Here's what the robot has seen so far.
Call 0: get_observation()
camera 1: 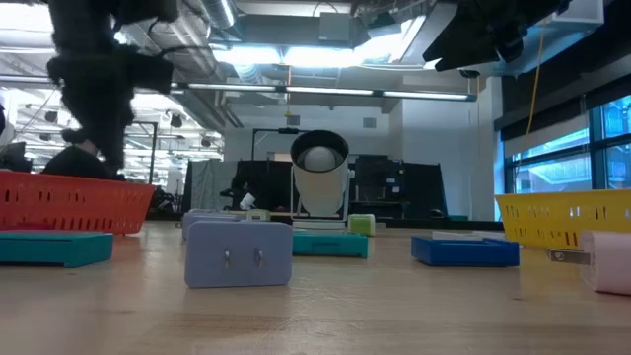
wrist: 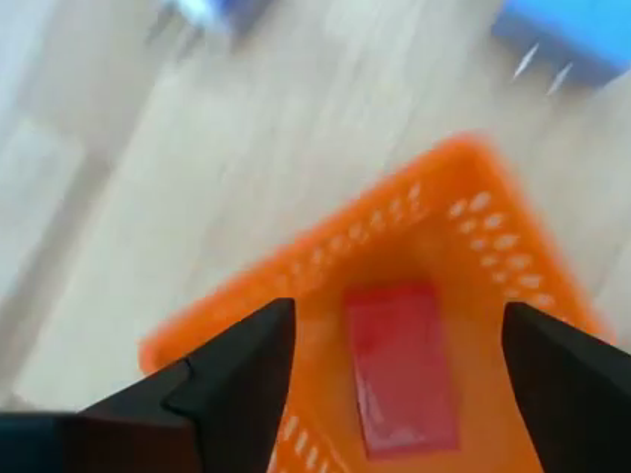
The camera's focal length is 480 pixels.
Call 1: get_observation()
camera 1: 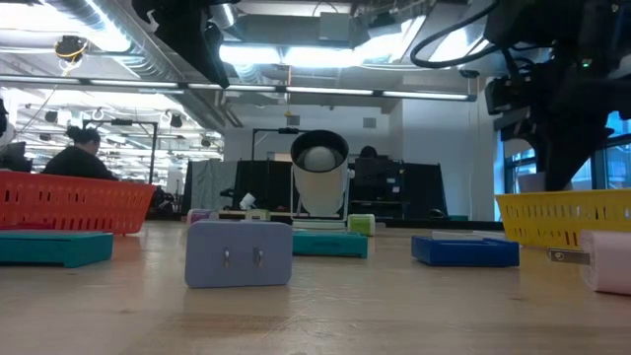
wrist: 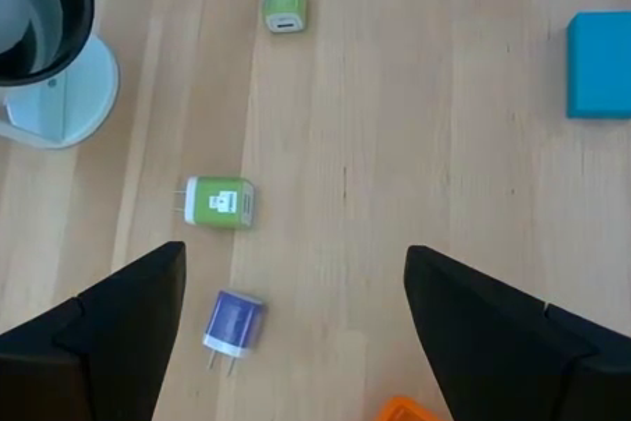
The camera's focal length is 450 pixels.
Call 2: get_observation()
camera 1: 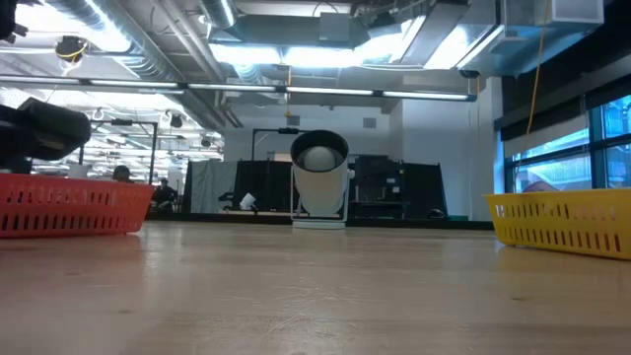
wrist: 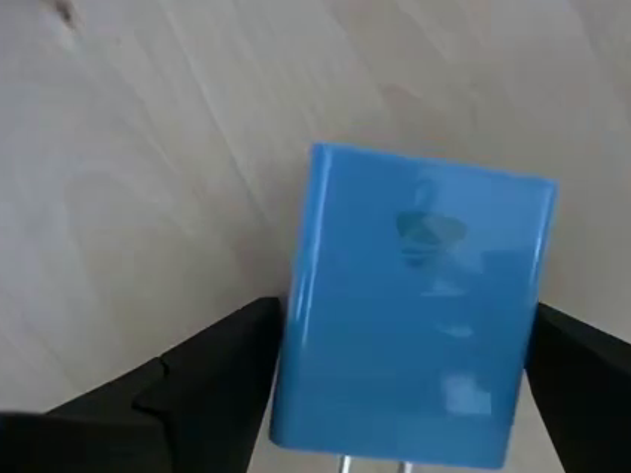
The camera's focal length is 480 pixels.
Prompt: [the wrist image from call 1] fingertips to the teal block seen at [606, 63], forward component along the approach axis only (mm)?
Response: approximately 174 mm

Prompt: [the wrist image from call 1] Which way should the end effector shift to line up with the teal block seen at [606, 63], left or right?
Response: right

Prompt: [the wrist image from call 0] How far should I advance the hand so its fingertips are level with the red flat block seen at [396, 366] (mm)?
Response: approximately 44 mm

